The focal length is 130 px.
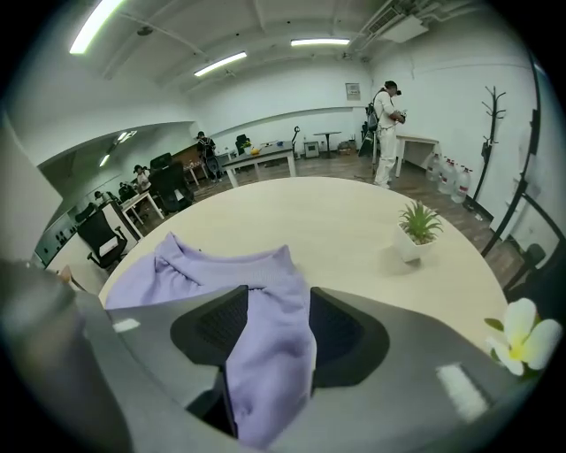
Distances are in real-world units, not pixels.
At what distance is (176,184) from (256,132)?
10.848 feet

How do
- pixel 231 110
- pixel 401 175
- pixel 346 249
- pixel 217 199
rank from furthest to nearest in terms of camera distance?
pixel 231 110, pixel 401 175, pixel 217 199, pixel 346 249

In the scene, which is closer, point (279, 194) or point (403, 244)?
point (403, 244)

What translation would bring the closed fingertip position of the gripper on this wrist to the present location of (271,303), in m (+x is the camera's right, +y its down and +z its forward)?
(-0.004, 0.042, 0.036)

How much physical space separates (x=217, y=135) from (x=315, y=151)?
3.281m

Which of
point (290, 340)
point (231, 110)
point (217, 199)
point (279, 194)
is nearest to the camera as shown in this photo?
point (290, 340)

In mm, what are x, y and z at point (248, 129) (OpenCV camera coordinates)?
(-1012, -2981, 3740)

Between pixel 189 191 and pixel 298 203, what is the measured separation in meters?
2.089

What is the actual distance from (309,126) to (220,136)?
2.959 m

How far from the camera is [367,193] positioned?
0.339 meters

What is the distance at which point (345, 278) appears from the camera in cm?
17.2

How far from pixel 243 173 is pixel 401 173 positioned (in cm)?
404.3

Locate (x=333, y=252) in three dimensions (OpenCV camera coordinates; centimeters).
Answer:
(8.9, 5.1, 21.3)

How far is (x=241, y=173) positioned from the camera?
13.066ft

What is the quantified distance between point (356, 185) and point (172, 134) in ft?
20.269

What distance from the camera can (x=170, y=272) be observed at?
20.7cm

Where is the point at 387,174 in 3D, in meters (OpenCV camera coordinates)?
(1.605, -0.714, 1.627)

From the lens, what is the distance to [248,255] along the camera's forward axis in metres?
0.244

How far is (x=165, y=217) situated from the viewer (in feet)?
8.466

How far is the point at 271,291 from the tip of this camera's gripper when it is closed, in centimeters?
5.8

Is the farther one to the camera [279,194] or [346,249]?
[279,194]

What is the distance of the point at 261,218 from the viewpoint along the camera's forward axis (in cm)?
34.1

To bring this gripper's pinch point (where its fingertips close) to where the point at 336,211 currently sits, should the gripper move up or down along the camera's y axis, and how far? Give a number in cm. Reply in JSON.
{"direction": "up", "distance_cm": 8.0}

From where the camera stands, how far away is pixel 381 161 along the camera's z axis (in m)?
1.592

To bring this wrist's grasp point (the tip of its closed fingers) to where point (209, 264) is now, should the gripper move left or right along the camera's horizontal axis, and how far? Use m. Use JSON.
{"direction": "left", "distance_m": 0.115}

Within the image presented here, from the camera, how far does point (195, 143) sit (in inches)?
154.22

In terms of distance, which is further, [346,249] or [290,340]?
[346,249]
